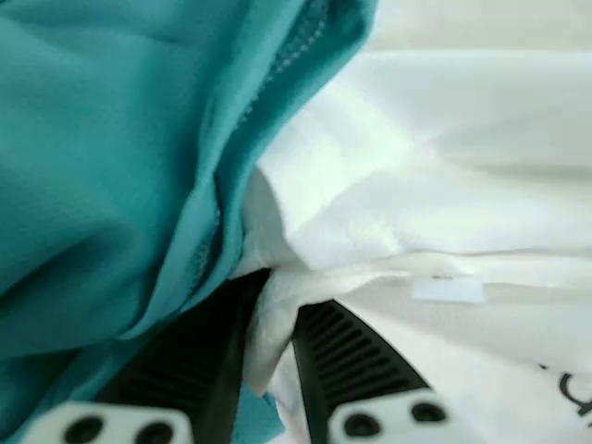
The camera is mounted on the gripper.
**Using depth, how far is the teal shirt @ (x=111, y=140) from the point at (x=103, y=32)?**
0.8 in

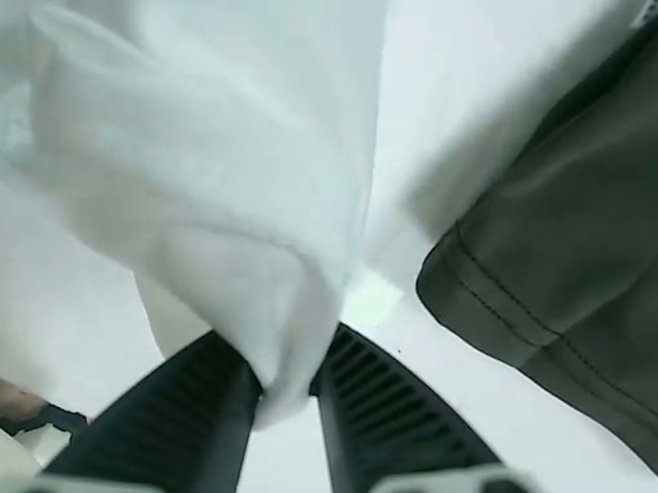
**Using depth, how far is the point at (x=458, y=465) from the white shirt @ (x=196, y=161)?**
3.3 in

